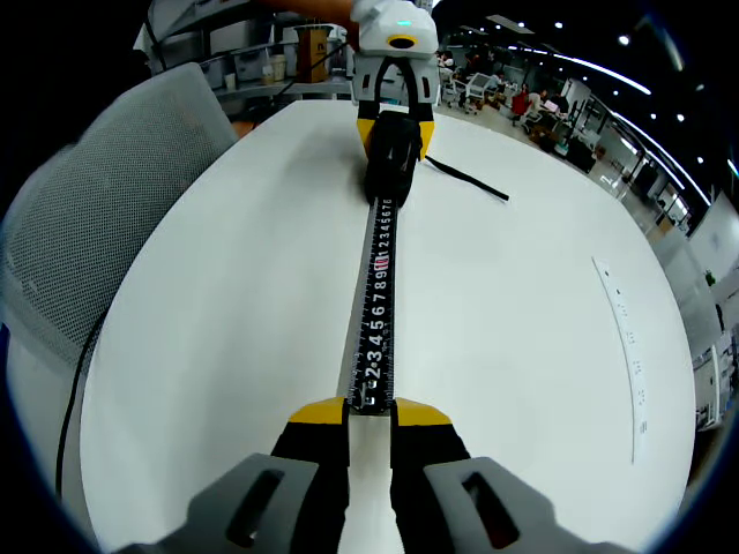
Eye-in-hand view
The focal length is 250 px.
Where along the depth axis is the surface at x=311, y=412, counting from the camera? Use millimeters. 86 mm
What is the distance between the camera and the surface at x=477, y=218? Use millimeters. 252 mm
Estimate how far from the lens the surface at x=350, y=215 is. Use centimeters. 23 cm
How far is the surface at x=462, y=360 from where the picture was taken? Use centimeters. 16 cm
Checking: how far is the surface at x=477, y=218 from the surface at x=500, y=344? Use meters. 0.15 m
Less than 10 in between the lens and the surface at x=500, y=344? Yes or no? yes
